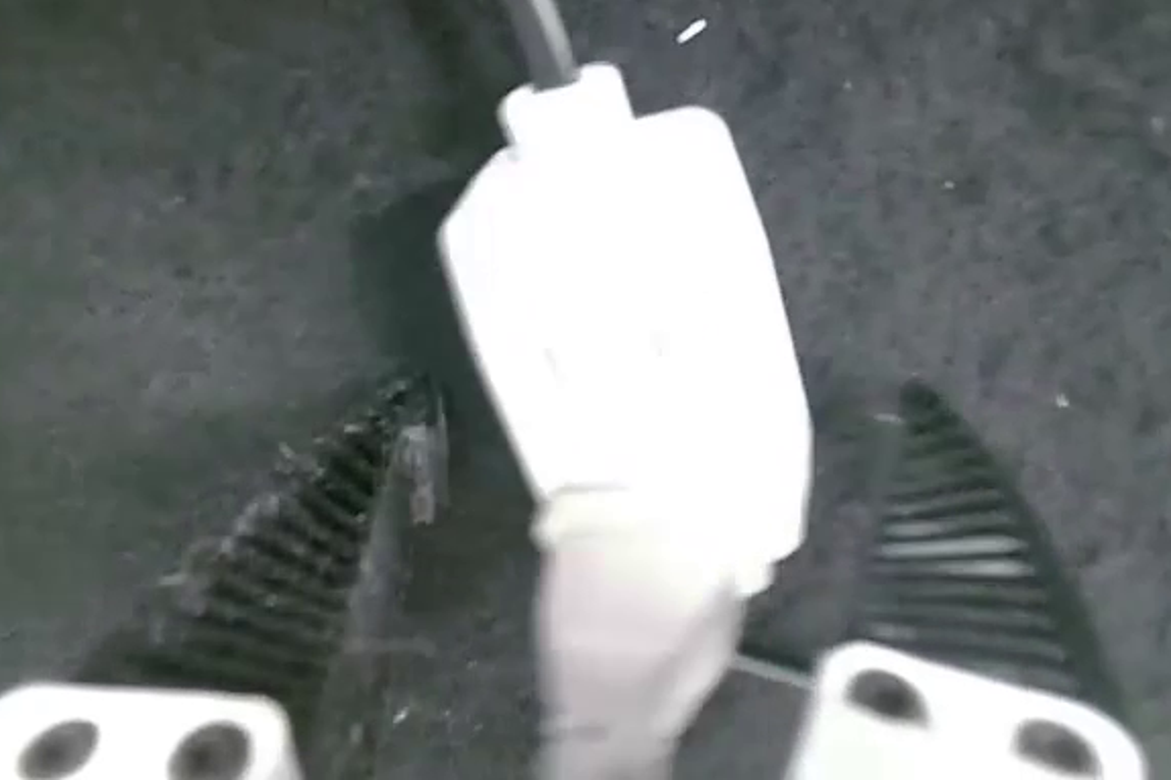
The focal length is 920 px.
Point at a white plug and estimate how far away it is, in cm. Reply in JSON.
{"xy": [605, 251], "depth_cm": 9.8}
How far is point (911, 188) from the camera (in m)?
0.117
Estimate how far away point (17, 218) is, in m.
0.107
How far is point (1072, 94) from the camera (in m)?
0.114
